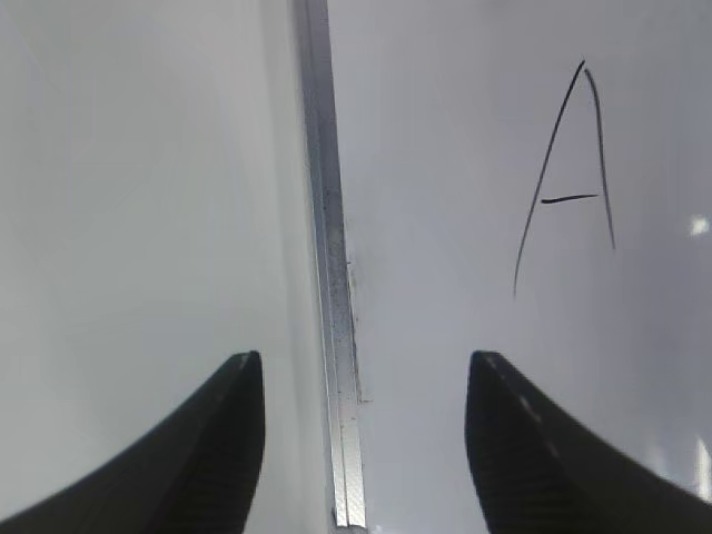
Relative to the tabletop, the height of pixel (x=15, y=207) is 0 centimeters.
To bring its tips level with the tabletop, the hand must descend 17 centimeters.
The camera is 29 centimeters above the tabletop.
